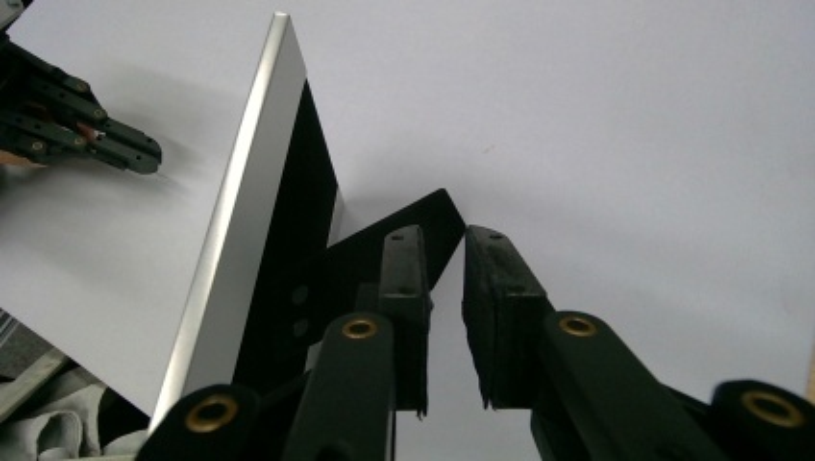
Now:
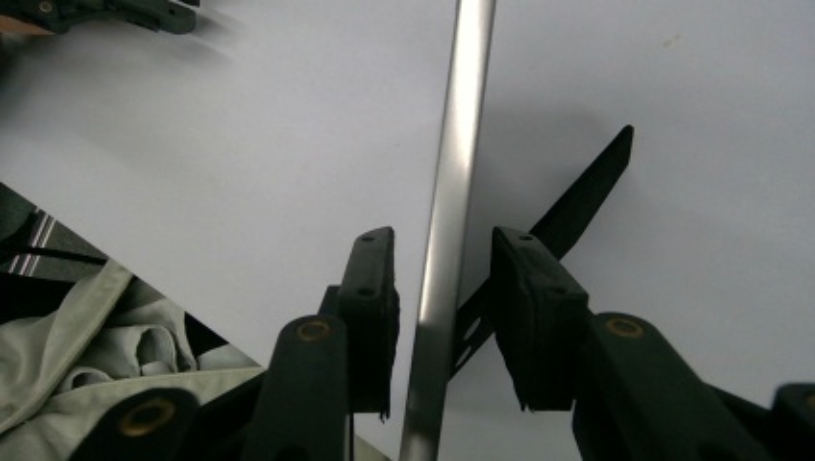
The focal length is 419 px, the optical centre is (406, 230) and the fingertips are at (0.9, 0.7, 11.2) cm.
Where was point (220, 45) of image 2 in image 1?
[183, 182]
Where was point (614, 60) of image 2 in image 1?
[454, 161]
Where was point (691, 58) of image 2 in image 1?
[503, 159]
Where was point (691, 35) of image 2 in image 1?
[501, 145]
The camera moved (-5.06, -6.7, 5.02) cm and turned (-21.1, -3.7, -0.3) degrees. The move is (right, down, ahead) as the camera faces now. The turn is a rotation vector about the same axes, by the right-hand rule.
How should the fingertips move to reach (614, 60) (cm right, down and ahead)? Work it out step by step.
Same point in image 1: (454, 161)
Lens distortion: small
Without the rotation = (454, 161) rotated by (21.1, 3.7, 0.3) degrees = (492, -18)
Disparity in x = 492 - 614 = -122 px
Pixels from centre = 492 - 406 = 86 px
Depth = (focal length × move right - pixels from centre × move ahead) / disparity = (419 × (-5.06) - 86 × 5.02) / (-122) = (-2120.14 - 431.72) / (-122) = -2551.86 / (-122) = 20.9 cm
Right of the camera = (x - centre x) × depth / focal length = (614 - 406) × 20.9 / 419 = 10.4 cm
Down from the camera = (y - centre y) × depth / focal length = (60 - 230) × 20.9 / 419 = -8.5 cm
From the fingertips = (right, down, depth) - fingertips = (10.4, -8.5, 20.9) - (0.9, 0.7, 11.2) = (9.5, -9.2, 9.7) cm
Would the fingertips close on that exact spot? no
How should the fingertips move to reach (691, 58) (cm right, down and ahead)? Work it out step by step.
Same point in image 1: (503, 159)
Lens distortion: small
Without the rotation = (503, 159) rotated by (21.1, 3.7, 0.3) degrees = (550, -22)
Disparity in x = 550 - 691 = -141 px
Pixels from centre = 550 - 406 = 144 px
Depth = (focal length × move right - pixels from centre × move ahead) / disparity = (419 × (-5.06) - 144 × 5.02) / (-141) = (-2120.14 - 722.88) / (-141) = -2843.02 / (-141) = 20.2 cm
Right of the camera = (x - centre x) × depth / focal length = (691 - 406) × 20.2 / 419 = 13.7 cm
Down from the camera = (y - centre y) × depth / focal length = (58 - 230) × 20.2 / 419 = -8.3 cm
From the fingertips = (right, down, depth) - fingertips = (13.7, -8.3, 20.2) - (0.9, 0.7, 11.2) = (12.8, -9.0, 9.0) cm
Would the fingertips close on that exact spot? no
